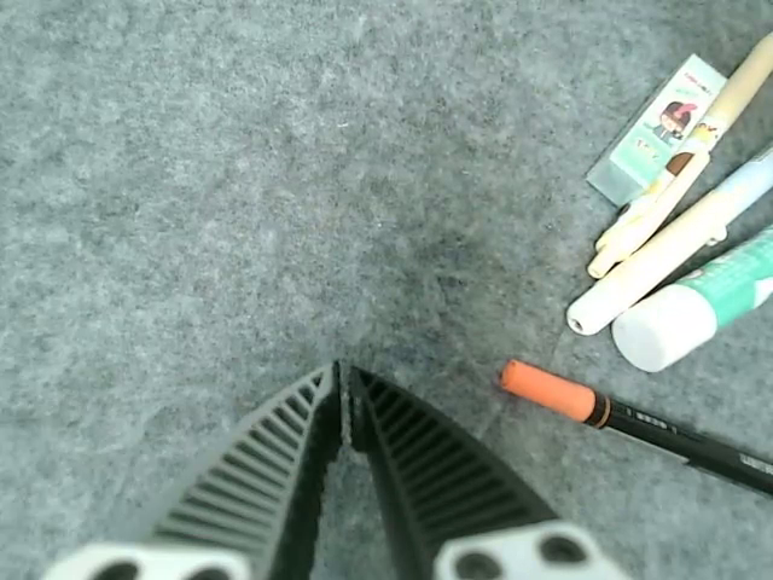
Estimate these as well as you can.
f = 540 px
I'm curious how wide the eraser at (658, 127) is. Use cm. 1.6 centimeters
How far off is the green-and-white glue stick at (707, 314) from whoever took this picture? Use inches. Roughly 6.3 inches.
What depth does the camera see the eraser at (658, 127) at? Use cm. I'd say 18.3 centimeters.
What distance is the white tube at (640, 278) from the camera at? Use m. I'd estimate 0.168 meters.
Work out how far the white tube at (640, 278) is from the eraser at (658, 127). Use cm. Straight line: 5.5 centimeters.
